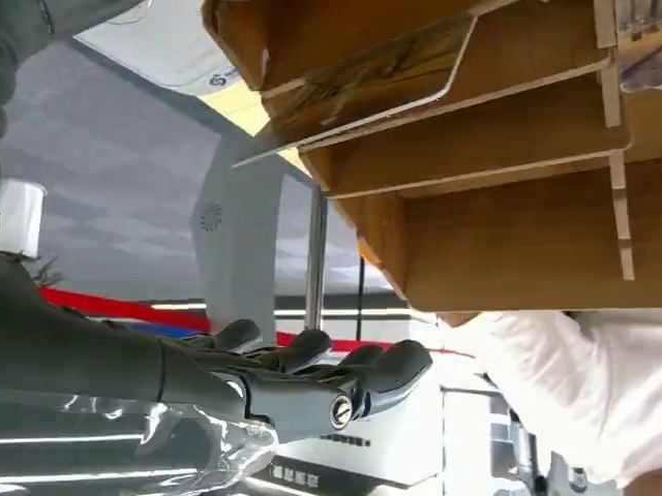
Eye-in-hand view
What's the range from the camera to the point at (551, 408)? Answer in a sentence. As far as I can tell, the point at (551, 408) is 629 mm from the camera.
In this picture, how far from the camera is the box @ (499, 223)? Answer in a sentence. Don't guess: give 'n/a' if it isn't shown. The distance from the camera to the box @ (499, 223) comes out to 224 mm.
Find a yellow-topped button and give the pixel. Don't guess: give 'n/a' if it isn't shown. n/a
